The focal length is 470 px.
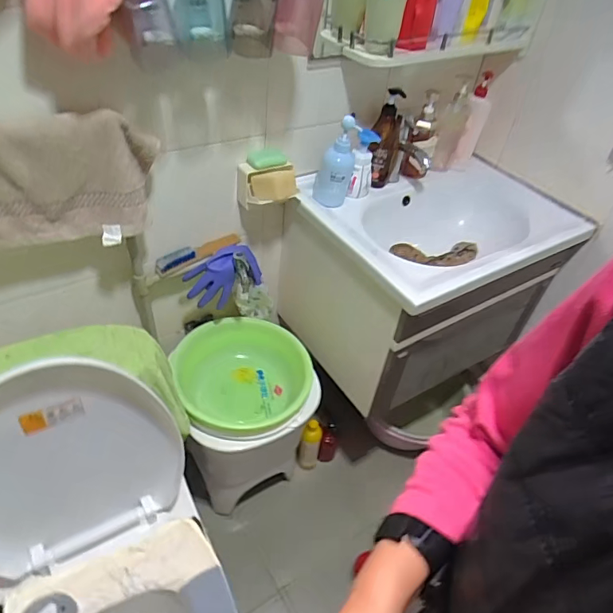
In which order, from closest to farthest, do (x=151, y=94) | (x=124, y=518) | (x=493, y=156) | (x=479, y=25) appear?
(x=151, y=94), (x=124, y=518), (x=479, y=25), (x=493, y=156)

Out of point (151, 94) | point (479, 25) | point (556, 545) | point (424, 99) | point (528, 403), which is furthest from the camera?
point (424, 99)

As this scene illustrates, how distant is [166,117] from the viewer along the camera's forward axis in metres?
0.914

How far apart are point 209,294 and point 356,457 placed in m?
0.774

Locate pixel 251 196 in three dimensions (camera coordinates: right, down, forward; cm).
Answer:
(-12.4, -25.0, 106.0)

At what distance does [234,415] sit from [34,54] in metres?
0.850

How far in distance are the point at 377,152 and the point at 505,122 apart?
1.261 ft

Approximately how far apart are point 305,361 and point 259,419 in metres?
0.208

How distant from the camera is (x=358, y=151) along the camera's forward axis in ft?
3.571

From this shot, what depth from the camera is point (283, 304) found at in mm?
1492

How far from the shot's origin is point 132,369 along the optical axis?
81.2cm

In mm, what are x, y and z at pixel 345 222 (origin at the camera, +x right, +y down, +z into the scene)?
(93, -203, 1129)

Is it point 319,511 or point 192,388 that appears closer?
point 192,388

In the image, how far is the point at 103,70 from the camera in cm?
73.3

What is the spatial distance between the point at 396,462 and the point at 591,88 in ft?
3.884

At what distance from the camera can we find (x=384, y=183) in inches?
47.61

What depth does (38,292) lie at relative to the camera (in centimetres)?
97.4

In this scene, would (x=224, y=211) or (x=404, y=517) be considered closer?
(x=404, y=517)

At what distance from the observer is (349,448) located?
4.926ft

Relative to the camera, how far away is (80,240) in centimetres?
87.7

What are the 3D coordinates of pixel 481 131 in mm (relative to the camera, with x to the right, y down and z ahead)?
(461, -461, 1234)

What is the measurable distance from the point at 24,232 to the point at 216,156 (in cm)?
39.8

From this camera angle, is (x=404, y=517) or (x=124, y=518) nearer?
(x=404, y=517)
